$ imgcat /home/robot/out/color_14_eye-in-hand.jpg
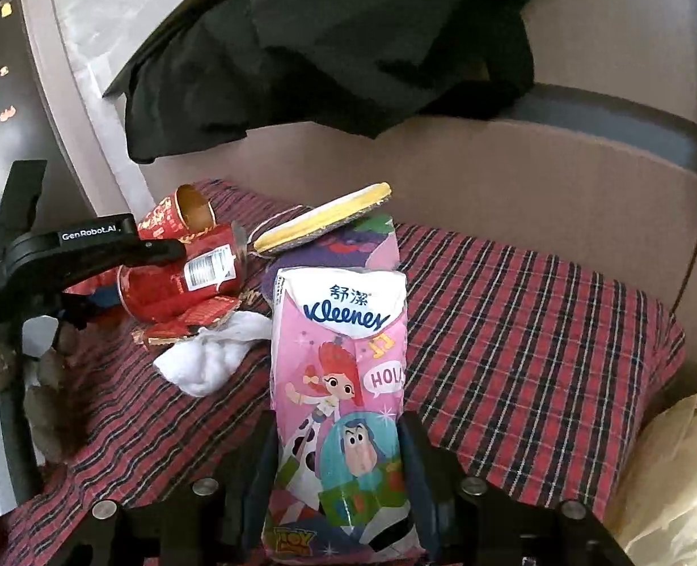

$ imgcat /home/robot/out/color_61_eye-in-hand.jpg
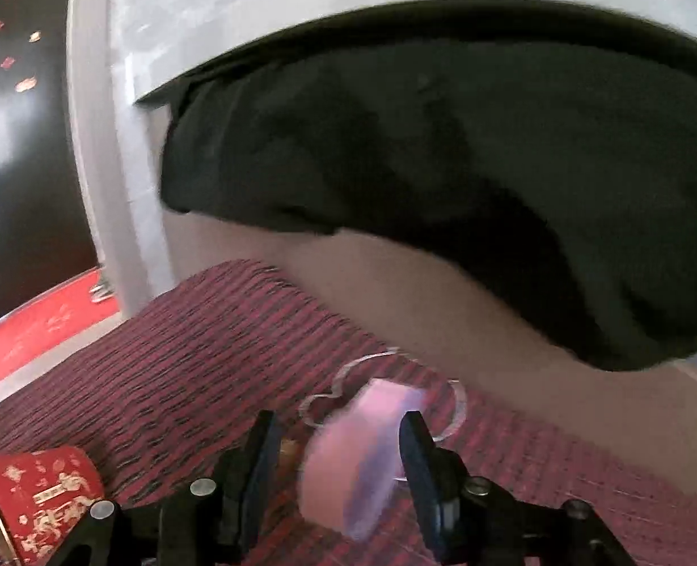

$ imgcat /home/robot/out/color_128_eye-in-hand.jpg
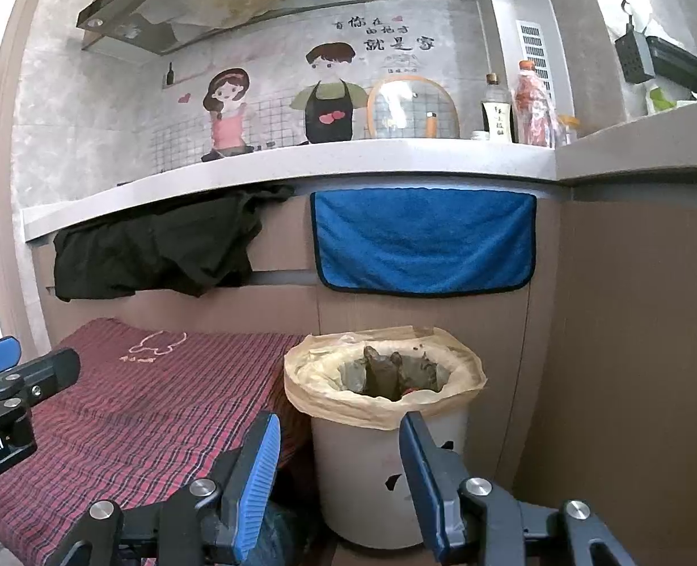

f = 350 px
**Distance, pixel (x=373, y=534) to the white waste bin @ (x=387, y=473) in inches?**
5.1

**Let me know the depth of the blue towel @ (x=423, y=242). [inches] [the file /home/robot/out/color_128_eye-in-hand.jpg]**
20.8

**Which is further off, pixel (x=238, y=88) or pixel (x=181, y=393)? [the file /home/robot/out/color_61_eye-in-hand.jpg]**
pixel (x=238, y=88)

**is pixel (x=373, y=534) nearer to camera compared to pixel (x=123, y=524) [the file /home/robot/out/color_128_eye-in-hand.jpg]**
no

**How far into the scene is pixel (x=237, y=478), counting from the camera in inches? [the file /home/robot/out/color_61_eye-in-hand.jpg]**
2.8

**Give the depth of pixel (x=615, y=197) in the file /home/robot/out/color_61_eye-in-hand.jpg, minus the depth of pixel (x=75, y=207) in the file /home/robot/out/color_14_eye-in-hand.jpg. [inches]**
-58.2

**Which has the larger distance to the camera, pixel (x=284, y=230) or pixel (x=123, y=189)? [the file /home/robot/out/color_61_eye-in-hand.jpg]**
pixel (x=123, y=189)

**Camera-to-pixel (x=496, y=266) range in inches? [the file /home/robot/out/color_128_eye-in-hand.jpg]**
20.3

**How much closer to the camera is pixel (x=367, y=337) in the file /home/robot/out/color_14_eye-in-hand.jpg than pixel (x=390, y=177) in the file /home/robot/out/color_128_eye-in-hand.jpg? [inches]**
16.7

